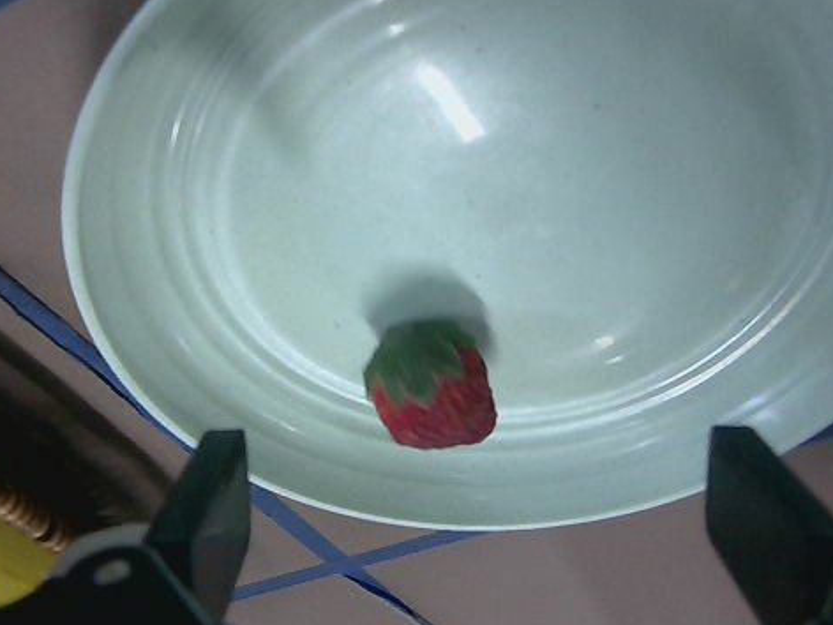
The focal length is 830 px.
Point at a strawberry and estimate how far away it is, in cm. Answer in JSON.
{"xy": [426, 373], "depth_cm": 21.1}
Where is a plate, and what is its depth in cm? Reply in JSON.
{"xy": [599, 94], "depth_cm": 17.0}
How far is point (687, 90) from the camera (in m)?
0.169
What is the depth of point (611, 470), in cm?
24.3
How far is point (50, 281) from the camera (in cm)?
21.3
